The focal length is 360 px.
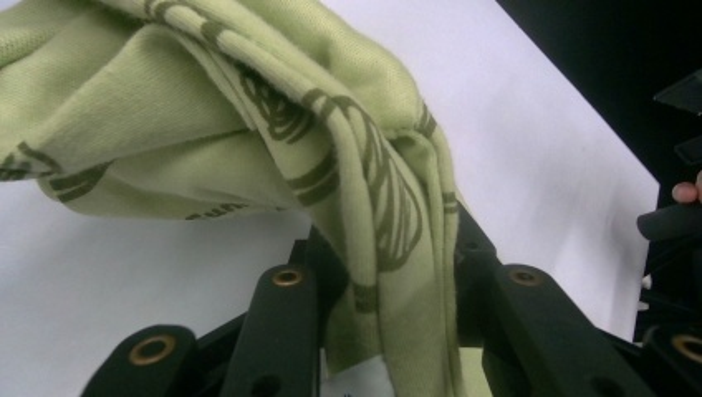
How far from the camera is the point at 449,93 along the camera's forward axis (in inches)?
11.51

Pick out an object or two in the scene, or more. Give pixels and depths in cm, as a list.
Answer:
- cloth [249,106]: 6.9 cm

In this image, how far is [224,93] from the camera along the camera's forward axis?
0.070m

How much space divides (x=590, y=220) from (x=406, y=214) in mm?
325

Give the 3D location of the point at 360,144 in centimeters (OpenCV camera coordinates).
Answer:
(0.2, -1.0, 6.6)

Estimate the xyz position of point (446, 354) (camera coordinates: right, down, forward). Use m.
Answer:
(0.020, 0.033, 0.076)

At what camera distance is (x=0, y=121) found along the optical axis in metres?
0.071

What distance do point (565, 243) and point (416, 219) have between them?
274mm

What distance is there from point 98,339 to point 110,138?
3.95 inches

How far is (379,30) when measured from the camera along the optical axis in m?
0.280

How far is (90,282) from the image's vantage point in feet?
0.449

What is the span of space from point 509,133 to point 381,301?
28.5 cm

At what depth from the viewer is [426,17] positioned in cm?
31.9

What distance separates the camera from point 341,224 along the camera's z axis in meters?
0.075

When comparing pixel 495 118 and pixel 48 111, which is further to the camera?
pixel 495 118

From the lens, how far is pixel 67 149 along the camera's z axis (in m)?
0.069

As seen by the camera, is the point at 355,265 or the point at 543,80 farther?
the point at 543,80

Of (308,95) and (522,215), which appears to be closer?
(308,95)
